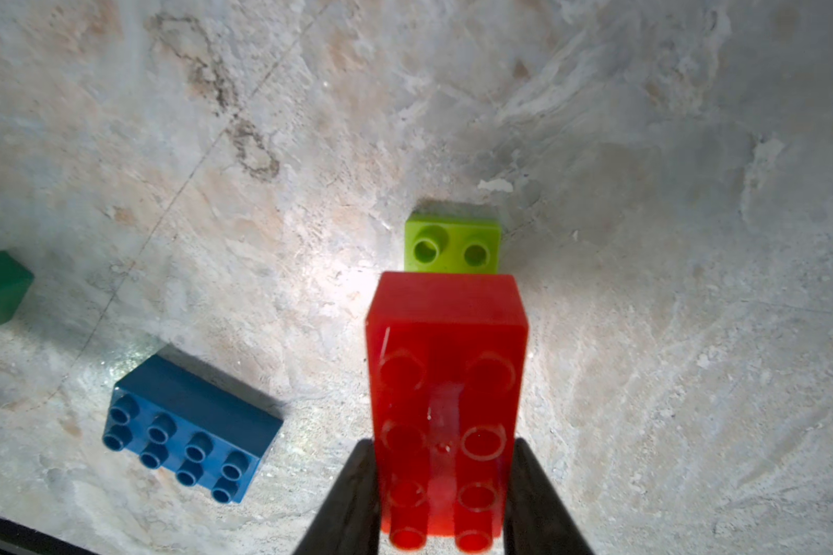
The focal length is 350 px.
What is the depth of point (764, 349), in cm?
12.8
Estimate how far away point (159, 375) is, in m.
0.148
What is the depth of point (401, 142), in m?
0.115
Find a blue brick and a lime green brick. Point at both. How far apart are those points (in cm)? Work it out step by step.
Blue brick: pixel (191, 429), depth ≈ 14.2 cm
Lime green brick: pixel (449, 245), depth ≈ 11.5 cm
Gap across the image ≈ 12.4 cm
Depth gap = 14.2 - 11.5 = 2.7 cm
Total distance = √(gap across the image² + depth gap²) = √(12.4² + 2.7²) = 12.7 cm
